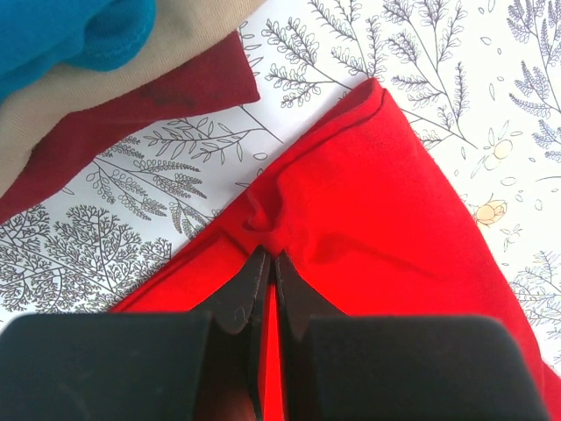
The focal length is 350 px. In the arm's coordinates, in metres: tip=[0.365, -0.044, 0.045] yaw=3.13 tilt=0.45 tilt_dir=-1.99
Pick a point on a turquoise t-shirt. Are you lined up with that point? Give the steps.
Turquoise t-shirt: pixel (52, 31)
Where the gripper would land: (266, 243)
Error right in the picture ≈ -0.049 m
Error up in the picture ≈ 0.084 m
Picture right, in the arm's axes = (cos(yaw), sin(yaw)) = (cos(3.13), sin(3.13)) = (-1.000, 0.012)
Picture up, in the arm's axes = (-sin(yaw), cos(yaw)) = (-0.012, -1.000)
Move = error right · picture right + error up · picture up = -0.049 · (-1.000, 0.012) + 0.084 · (-0.012, -1.000) = (0.048, -0.085) m
New position = tip + move = (0.365, -0.044) + (0.048, -0.085) = (0.413, -0.129) m
Distance to move = √(0.048² + (-0.085)²) = 0.098 m
Lined up (within 0.02 m)? 0.098 ≥ 0.02, so no
